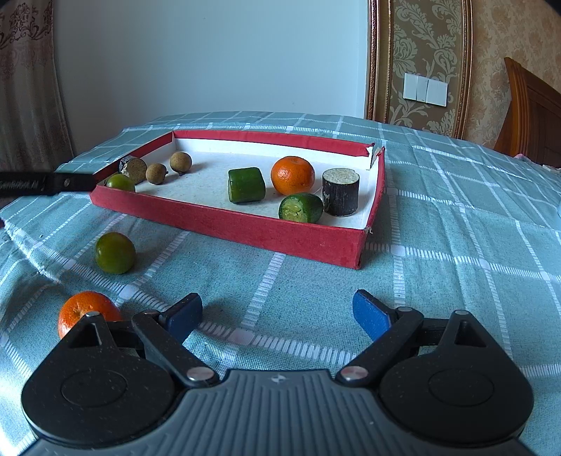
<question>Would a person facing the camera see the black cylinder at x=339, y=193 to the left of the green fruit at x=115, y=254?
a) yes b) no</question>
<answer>a</answer>
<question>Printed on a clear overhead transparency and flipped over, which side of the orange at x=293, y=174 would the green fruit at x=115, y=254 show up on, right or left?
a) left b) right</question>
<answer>b</answer>
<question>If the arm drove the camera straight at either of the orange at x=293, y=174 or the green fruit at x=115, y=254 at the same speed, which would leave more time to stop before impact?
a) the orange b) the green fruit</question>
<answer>a</answer>
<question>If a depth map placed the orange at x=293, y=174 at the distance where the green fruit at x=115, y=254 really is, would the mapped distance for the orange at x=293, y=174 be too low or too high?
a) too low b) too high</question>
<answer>a</answer>
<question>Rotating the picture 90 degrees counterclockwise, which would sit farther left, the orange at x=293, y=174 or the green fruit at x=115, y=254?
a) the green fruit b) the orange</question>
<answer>b</answer>
